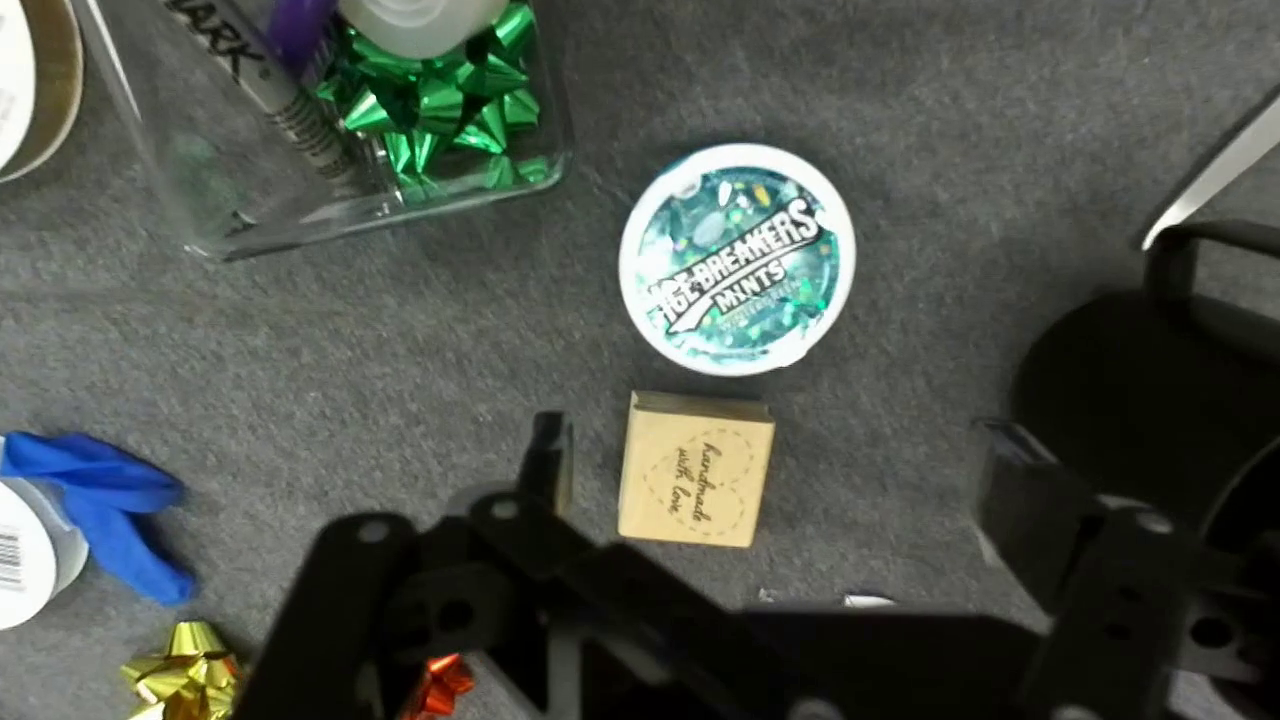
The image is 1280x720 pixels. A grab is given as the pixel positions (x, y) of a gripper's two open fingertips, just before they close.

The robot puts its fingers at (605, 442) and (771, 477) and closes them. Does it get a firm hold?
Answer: Yes

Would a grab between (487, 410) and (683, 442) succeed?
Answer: No

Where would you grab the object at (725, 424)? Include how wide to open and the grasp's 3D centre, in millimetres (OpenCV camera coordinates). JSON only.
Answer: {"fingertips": [[597, 445], [783, 465]], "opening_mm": 72, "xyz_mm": [19, 35, 282]}

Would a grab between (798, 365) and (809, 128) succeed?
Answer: Yes

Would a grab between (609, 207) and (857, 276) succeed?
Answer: Yes

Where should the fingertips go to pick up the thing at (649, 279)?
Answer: [[618, 314], [854, 195]]

